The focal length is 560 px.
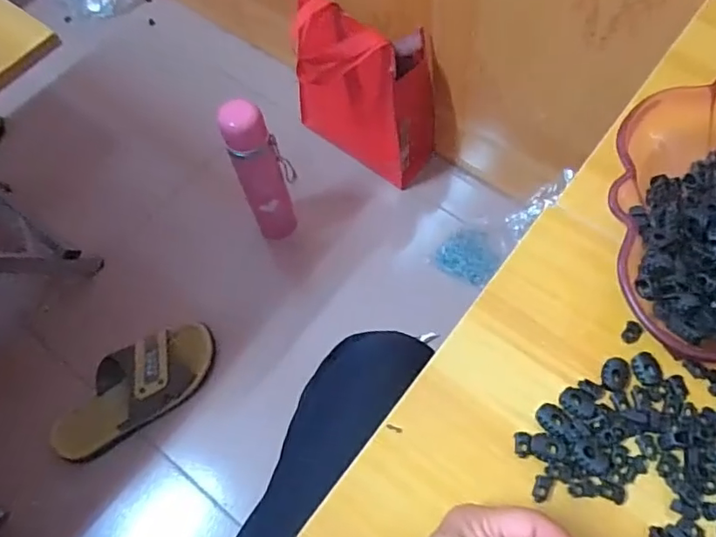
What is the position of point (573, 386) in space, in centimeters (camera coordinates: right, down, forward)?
(14.2, 7.8, 36.3)

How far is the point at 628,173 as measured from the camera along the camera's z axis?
1.195ft

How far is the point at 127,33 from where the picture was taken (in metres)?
1.249

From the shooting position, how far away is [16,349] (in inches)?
37.92

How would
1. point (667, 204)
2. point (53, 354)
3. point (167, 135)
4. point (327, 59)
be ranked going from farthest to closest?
point (167, 135) → point (53, 354) → point (327, 59) → point (667, 204)

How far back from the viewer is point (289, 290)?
94.4 centimetres

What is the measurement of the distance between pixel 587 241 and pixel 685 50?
21.5 cm

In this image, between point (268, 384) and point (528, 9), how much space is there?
2.137 ft

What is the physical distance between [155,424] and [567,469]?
0.673 metres

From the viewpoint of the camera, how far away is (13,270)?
913 millimetres

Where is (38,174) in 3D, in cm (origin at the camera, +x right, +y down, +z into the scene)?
(-67.0, -19.8, 122.9)

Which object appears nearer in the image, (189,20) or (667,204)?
(667,204)

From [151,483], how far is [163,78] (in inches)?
35.66

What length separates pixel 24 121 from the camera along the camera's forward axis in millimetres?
1172

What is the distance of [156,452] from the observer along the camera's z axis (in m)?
0.841

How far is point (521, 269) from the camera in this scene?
1.334ft

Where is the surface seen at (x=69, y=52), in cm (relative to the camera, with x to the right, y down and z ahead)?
(-59.8, -44.9, 120.8)

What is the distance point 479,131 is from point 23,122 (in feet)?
2.975

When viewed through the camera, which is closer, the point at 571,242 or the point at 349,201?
the point at 571,242

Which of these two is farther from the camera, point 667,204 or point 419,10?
point 419,10

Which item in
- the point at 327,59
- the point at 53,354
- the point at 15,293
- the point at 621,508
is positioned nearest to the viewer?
the point at 621,508

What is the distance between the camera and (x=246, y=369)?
0.899 meters

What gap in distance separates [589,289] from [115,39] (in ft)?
3.950
